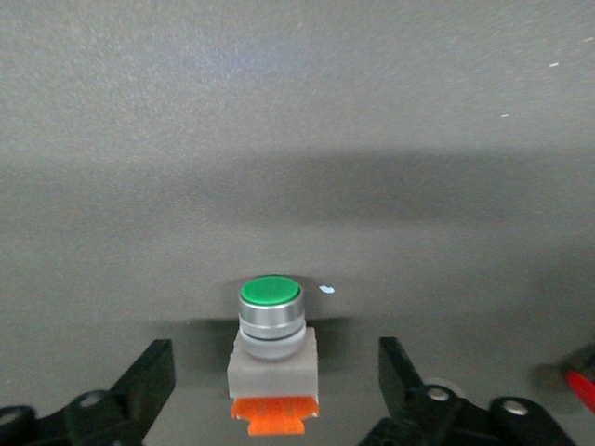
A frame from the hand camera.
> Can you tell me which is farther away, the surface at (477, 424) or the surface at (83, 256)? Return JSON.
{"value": "surface at (83, 256)"}
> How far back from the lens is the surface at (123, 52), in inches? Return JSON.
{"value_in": 5.5}
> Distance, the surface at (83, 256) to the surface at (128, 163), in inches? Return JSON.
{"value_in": 2.0}
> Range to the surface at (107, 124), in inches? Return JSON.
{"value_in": 5.8}
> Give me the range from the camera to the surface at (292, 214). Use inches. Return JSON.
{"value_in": 6.2}
